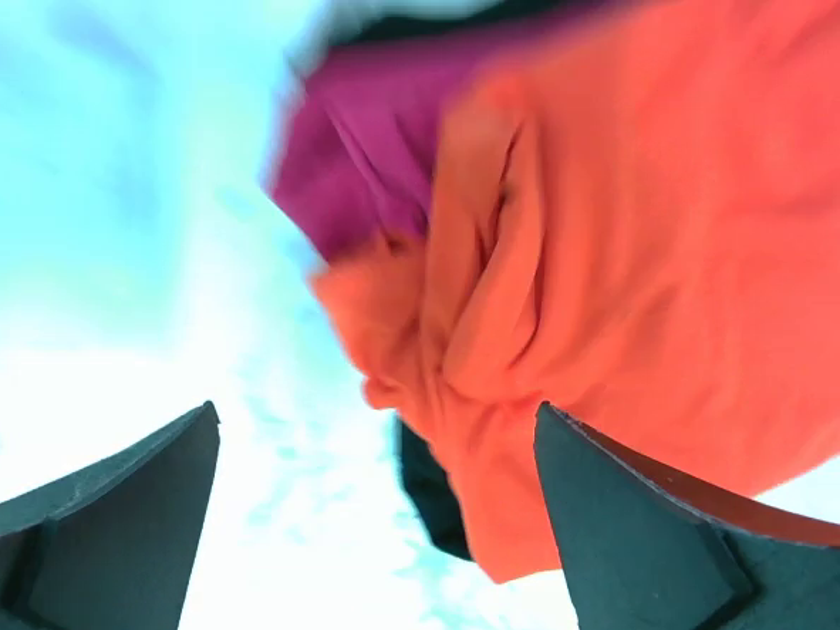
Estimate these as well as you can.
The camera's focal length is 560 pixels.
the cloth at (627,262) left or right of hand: right
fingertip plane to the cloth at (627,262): 0.080 meters
